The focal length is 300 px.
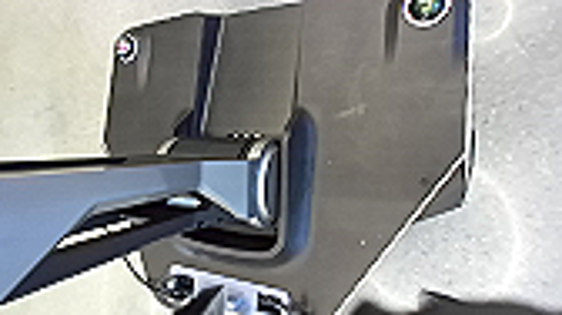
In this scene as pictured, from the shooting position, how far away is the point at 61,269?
8.03 inches

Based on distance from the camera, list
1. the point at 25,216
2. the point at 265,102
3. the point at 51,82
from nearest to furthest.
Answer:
the point at 25,216 → the point at 265,102 → the point at 51,82

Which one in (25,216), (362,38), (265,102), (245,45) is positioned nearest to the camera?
(25,216)

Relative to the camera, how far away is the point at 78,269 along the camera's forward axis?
8.46 inches

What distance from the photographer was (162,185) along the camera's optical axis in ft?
0.863

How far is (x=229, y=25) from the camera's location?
1.891 feet

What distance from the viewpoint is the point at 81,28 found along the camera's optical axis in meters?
1.057

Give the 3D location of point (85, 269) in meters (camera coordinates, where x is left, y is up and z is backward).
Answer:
(0.142, -0.082, -0.220)

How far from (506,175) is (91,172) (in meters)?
0.683

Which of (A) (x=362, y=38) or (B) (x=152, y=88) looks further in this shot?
(B) (x=152, y=88)

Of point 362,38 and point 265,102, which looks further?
point 265,102

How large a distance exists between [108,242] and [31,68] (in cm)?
133.8

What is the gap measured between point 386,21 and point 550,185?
17.97 inches

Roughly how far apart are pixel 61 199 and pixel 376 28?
0.406 m

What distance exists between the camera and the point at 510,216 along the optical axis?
23.12 inches

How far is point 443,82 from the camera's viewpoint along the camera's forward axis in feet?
1.245

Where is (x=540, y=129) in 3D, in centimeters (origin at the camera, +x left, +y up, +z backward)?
(-48.6, 5.3, -56.3)

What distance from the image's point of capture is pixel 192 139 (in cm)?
43.4

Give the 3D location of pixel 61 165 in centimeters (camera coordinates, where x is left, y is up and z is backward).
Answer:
(18.0, -0.7, -24.9)

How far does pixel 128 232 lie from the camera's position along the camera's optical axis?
25.3cm

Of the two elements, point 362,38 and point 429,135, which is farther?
point 362,38

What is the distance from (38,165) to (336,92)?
0.343m

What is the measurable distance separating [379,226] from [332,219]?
60 mm
